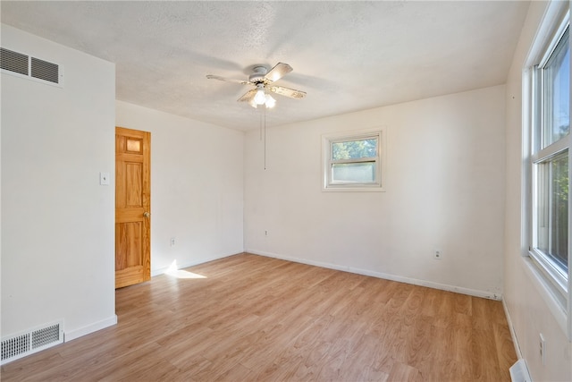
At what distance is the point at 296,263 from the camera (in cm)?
462

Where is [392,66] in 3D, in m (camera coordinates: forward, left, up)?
(2.53, -1.04, 1.20)

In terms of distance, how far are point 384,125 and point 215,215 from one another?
128 inches

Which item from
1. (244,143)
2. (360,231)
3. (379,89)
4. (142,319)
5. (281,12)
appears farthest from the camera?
(244,143)

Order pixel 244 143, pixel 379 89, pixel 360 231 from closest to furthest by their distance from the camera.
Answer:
pixel 379 89, pixel 360 231, pixel 244 143

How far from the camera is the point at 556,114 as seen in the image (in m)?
1.50

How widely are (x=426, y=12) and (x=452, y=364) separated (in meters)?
2.49

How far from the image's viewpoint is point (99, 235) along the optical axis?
240 cm

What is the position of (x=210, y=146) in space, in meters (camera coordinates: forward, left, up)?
(4.73, 1.37, 0.81)

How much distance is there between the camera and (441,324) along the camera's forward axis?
248 cm

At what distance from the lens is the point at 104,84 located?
95.3 inches

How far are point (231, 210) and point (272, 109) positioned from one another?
87.3 inches

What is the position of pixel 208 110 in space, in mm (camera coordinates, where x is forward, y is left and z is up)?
(3934, 1166, 1213)

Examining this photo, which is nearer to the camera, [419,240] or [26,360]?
[26,360]

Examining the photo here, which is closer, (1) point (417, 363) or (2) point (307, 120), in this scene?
(1) point (417, 363)

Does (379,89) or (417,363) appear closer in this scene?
(417,363)

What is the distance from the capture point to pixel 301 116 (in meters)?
4.30

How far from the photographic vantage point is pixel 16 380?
1.74m

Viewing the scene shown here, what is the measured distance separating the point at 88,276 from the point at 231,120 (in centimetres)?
306

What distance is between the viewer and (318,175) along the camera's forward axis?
4.44 meters

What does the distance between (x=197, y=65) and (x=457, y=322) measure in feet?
11.5

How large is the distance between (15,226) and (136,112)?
2211 millimetres

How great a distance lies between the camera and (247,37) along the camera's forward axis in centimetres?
204
